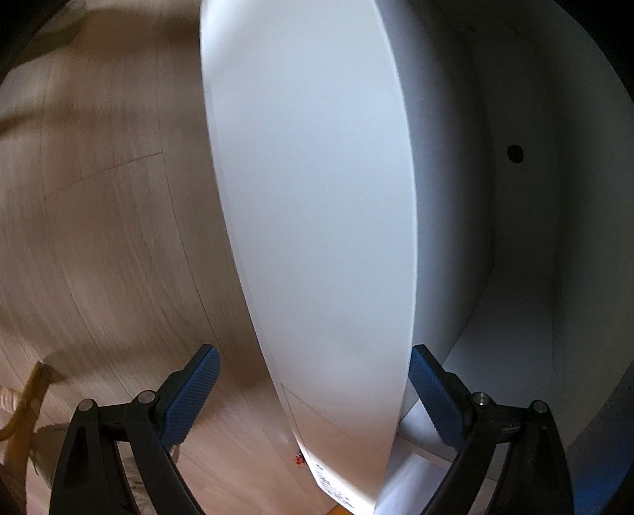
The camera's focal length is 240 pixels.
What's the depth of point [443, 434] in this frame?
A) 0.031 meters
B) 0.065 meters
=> B) 0.065 meters
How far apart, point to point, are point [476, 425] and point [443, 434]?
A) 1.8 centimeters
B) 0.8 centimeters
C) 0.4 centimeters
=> A) 1.8 centimeters
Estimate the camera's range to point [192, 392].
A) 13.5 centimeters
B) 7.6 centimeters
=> B) 7.6 centimeters
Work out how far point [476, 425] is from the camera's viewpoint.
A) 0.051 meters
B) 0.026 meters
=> A) 0.051 meters
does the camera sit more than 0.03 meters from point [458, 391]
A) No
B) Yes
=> B) Yes
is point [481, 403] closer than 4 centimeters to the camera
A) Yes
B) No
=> B) No
